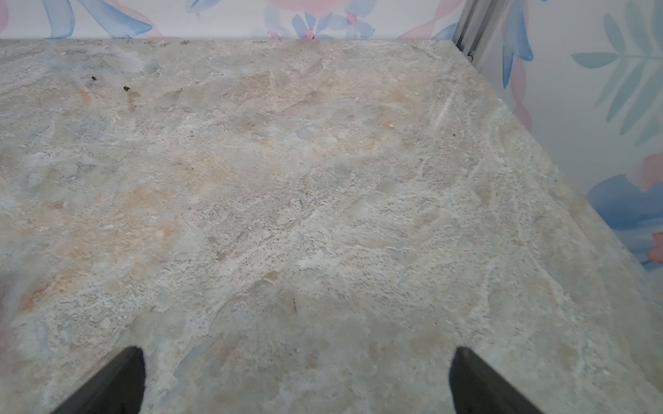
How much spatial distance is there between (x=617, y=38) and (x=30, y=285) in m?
0.453

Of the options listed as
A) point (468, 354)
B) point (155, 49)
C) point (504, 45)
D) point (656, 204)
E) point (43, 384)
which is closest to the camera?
point (468, 354)

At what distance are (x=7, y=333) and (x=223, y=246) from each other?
0.115 m

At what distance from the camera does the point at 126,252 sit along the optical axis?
0.618 ft

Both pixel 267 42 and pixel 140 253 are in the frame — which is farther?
pixel 267 42

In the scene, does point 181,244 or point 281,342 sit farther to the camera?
point 181,244

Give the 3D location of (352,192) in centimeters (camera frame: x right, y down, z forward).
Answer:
(1.4, -1.1, 24.2)

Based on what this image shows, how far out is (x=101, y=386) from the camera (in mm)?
75

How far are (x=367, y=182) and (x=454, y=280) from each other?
8.9cm

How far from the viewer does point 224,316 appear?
17.5 centimetres

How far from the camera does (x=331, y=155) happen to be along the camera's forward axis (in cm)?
26.3

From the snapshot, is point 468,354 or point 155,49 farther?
point 155,49

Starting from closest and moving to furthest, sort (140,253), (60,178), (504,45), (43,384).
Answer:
(43,384) → (140,253) → (60,178) → (504,45)

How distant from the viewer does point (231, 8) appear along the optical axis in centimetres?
35.7

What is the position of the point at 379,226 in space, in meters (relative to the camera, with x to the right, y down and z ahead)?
(0.032, 0.012, 0.226)

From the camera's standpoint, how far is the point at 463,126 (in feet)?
1.028

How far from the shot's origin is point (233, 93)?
298 millimetres

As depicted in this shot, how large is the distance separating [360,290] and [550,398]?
4.16 inches

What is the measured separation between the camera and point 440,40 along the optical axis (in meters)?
0.428

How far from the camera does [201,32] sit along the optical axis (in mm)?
368

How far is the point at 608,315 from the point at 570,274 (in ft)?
0.088

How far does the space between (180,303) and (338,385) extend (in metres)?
0.095

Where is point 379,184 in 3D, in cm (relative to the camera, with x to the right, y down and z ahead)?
(3.6, -1.8, 25.0)
